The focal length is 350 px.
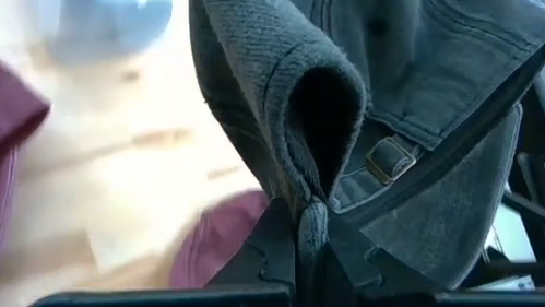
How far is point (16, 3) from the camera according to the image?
31.0 cm

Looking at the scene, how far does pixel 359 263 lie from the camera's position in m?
0.068

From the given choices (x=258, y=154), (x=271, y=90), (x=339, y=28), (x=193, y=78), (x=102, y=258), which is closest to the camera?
(x=271, y=90)

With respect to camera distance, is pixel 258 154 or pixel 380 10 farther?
pixel 380 10

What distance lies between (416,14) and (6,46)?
0.323 metres

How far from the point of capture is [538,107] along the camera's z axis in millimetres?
788

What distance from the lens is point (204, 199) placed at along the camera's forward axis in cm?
37.7

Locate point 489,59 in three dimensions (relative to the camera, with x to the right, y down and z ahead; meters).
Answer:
(0.103, -0.044, 0.167)

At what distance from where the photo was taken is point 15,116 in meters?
0.249

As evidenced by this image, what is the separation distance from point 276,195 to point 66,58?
1.004ft

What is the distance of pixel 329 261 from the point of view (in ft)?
0.247

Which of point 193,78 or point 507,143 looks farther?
point 193,78

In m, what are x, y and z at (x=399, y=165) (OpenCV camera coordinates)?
(0.059, 0.006, 0.164)

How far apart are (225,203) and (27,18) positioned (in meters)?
0.254

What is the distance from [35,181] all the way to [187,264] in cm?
15.1

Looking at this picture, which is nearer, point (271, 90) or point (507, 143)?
point (271, 90)

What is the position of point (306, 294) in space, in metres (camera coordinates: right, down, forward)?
(0.008, 0.034, 0.085)

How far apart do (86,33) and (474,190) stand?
35.4 centimetres

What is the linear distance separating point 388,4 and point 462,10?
0.041 m

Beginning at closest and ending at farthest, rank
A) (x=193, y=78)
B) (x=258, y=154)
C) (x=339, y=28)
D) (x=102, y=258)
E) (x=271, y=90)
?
1. (x=271, y=90)
2. (x=258, y=154)
3. (x=339, y=28)
4. (x=102, y=258)
5. (x=193, y=78)

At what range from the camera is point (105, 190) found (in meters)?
0.319

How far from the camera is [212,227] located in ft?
1.185

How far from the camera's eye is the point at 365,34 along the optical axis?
0.564 ft
